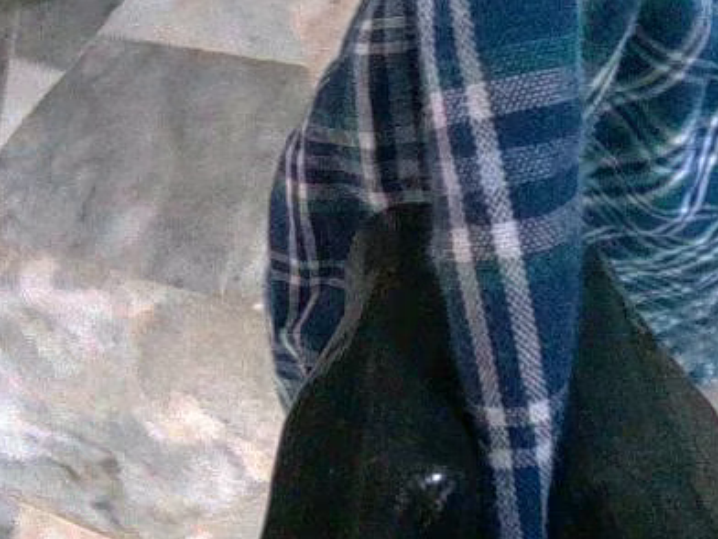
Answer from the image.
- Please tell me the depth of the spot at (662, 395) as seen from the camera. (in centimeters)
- 6.1 centimeters, roughly.
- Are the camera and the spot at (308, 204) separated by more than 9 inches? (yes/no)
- no
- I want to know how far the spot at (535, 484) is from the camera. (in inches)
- It's about 2.4 inches away.
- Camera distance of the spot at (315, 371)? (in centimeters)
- It's 7.0 centimeters away.
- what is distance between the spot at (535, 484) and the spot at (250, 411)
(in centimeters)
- Just about 81.6 centimeters.
